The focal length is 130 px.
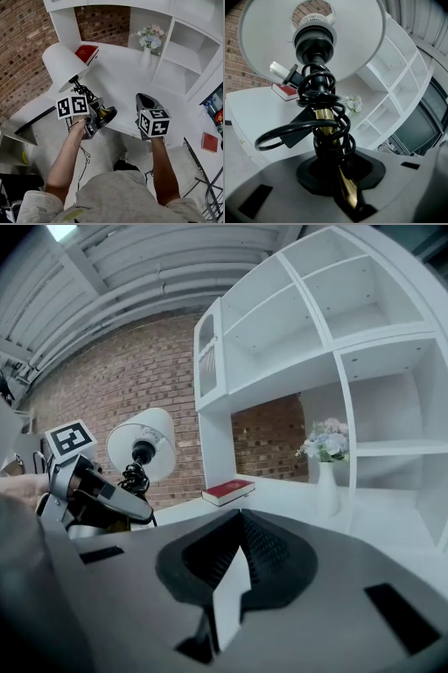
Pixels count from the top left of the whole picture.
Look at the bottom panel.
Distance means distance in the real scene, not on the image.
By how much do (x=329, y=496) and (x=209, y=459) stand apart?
0.62 m

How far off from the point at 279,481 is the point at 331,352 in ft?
1.94

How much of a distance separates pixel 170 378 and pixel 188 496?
3.167 ft

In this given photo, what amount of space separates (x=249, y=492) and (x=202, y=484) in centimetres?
42.8

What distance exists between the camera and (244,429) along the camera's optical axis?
99.9 centimetres

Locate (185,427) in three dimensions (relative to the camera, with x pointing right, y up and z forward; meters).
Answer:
(-0.301, 0.163, 1.007)

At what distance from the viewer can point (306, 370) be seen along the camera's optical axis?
1.054 ft

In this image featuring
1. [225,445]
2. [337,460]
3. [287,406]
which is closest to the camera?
[337,460]

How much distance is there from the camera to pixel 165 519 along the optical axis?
0.55m

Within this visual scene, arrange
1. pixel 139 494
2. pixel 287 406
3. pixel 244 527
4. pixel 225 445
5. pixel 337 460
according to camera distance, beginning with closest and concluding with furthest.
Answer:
pixel 244 527 → pixel 139 494 → pixel 337 460 → pixel 225 445 → pixel 287 406

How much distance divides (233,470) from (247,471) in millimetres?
168

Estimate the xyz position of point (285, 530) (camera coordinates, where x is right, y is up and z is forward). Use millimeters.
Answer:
(35, -49, 66)

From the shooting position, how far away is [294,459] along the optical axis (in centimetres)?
99.5

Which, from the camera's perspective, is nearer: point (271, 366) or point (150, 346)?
point (271, 366)

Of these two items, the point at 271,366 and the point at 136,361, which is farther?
the point at 136,361

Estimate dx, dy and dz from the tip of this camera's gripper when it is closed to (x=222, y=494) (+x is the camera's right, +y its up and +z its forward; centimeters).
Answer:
(-2.2, -17.6, 53.2)

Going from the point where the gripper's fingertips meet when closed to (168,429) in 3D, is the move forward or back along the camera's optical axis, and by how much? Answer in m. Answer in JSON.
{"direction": "forward", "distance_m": 0.184}

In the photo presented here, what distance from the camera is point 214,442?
0.81 metres

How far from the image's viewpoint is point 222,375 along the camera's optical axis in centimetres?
53.5

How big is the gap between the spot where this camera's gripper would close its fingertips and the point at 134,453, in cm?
26.6

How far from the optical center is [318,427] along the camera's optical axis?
1.253 feet

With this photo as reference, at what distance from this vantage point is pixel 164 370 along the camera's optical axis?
99.4cm

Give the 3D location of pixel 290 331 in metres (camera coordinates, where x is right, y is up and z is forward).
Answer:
(0.299, 0.574, 0.458)

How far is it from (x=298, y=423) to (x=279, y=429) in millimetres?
189

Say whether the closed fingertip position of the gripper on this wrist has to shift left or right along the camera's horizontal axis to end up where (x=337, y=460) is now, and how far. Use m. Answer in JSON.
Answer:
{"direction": "right", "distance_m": 0.355}

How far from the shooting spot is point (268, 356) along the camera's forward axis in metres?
0.61

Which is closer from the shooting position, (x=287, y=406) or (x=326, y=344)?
(x=326, y=344)
